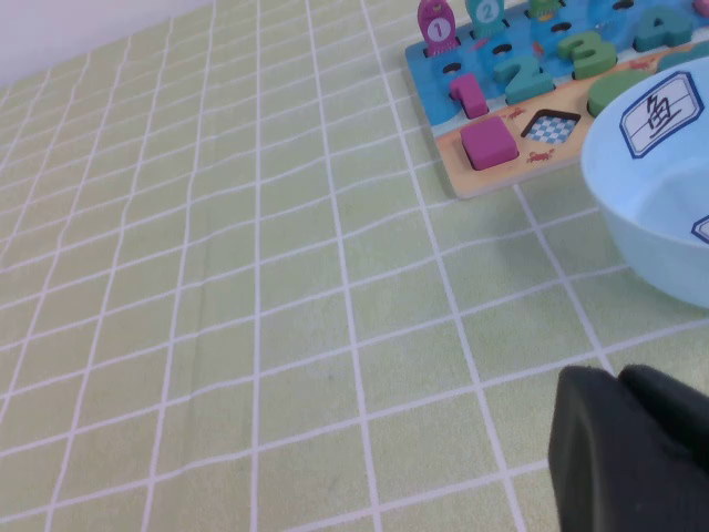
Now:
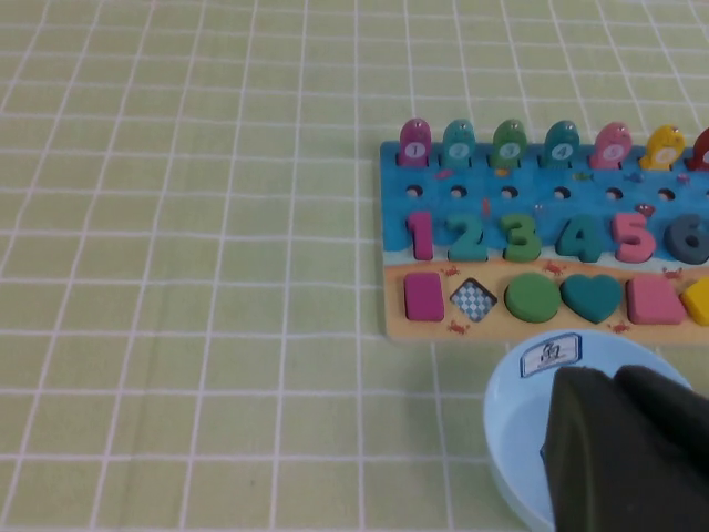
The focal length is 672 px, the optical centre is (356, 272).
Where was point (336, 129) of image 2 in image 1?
[356, 61]
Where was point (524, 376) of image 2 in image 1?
[638, 155]
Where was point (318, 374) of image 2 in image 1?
[385, 255]
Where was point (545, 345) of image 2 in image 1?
[647, 101]
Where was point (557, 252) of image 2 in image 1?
[638, 50]
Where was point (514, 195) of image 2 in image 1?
[567, 28]
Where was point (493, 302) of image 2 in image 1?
[576, 120]
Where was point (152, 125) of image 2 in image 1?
[177, 128]
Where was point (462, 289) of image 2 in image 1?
[535, 126]
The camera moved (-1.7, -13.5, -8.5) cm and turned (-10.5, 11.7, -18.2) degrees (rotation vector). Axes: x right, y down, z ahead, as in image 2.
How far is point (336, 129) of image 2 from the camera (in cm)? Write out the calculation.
Same point in image 1: (356, 61)
Lens distortion: small
Corrected for the turn = (356, 61) rotated by (10.5, -11.7, 18.2) degrees = (307, -97)
Shift in y = -97 - 129 = -226 px
Pixels from centre = -97 - 272 = -369 px
Depth = (focal length * move down - pixels from centre * move ahead) / shift = (672 * (-13.5) - (-369) * (-8.5)) / (-226) = (-9072 - 3136.5) / (-226) = -12208.5 / (-226) = 54.0 cm
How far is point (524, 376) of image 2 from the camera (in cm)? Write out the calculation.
Same point in image 1: (638, 155)
Lens distortion: small
Corrected for the turn = (638, 155) rotated by (10.5, -11.7, 18.2) degrees = (537, 109)
Shift in y = 109 - 376 = -267 px
Pixels from centre = 109 - 272 = -163 px
Depth = (focal length * move down - pixels from centre * move ahead) / shift = (672 * (-13.5) - (-163) * (-8.5)) / (-267) = (-9072 - 1385.5) / (-267) = -10457.5 / (-267) = 39.2 cm
